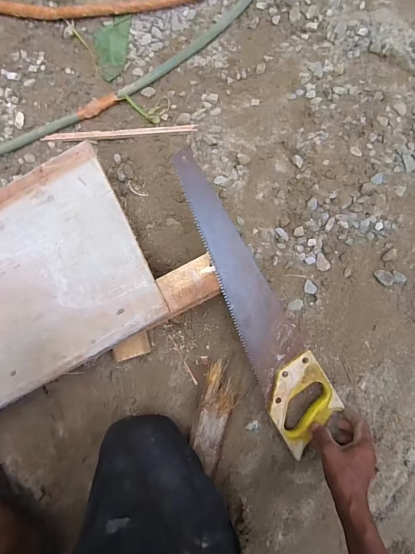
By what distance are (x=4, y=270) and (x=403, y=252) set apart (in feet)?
2.274

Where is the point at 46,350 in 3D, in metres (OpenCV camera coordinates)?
(-0.254, 0.115, 0.537)

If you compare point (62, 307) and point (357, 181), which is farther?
point (357, 181)

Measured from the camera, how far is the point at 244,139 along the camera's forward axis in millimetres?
663

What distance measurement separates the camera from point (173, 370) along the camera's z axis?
1.932 ft

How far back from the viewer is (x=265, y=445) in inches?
22.21

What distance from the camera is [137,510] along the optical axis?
0.424 metres

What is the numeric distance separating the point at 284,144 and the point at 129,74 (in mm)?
398

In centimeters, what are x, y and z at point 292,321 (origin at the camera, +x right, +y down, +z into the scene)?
(14.9, 7.7, 58.8)

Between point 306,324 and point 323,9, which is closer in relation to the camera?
point 306,324

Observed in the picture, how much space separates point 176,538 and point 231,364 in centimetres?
24.9

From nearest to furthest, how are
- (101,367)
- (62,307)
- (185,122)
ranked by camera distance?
(62,307) < (101,367) < (185,122)

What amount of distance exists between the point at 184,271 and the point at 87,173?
24.8 centimetres

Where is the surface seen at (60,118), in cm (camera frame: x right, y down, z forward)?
(-31.9, -34.5, 74.3)

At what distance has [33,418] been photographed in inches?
23.81

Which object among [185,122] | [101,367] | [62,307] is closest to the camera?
[62,307]

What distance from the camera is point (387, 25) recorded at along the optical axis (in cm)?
70.0

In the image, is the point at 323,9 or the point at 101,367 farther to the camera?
the point at 323,9

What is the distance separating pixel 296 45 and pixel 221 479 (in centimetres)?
85.7

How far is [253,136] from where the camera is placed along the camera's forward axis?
662 mm

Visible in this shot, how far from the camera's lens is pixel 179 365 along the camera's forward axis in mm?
588

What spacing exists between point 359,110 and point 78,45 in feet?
2.081

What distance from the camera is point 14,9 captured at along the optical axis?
0.792 metres
